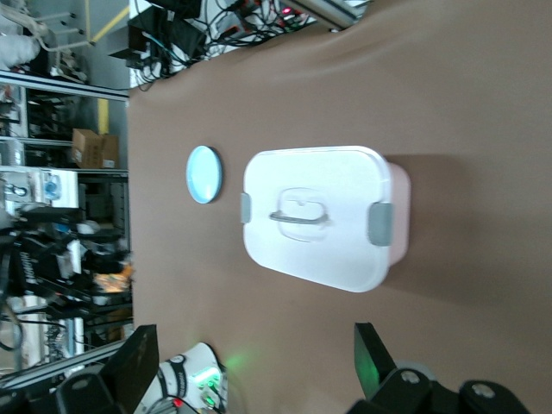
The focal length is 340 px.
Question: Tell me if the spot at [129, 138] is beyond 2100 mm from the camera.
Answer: Nope

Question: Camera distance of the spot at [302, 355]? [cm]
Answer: 84.1

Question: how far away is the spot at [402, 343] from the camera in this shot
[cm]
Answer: 65.1

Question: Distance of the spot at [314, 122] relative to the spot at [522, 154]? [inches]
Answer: 16.2

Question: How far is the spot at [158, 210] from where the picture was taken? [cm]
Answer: 135.9

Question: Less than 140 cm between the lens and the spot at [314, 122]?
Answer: Yep

